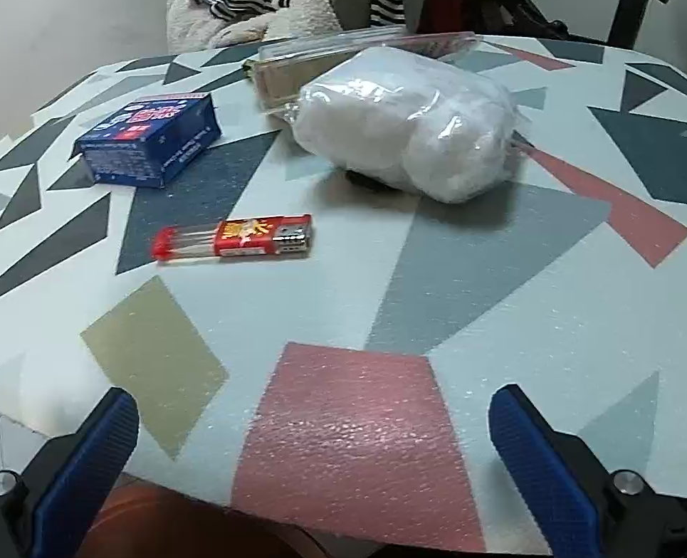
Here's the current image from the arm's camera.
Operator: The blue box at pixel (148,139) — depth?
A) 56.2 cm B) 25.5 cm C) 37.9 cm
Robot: B) 25.5 cm
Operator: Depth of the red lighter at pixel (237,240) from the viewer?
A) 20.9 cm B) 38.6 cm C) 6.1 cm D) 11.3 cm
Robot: A) 20.9 cm
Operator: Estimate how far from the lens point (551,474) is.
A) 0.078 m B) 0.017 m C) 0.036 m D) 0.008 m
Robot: A) 0.078 m
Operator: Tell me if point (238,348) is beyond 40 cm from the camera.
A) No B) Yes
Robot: A) No
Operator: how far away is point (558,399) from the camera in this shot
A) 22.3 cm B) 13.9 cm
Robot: B) 13.9 cm
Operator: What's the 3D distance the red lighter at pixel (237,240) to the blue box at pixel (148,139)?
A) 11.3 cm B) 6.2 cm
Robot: A) 11.3 cm
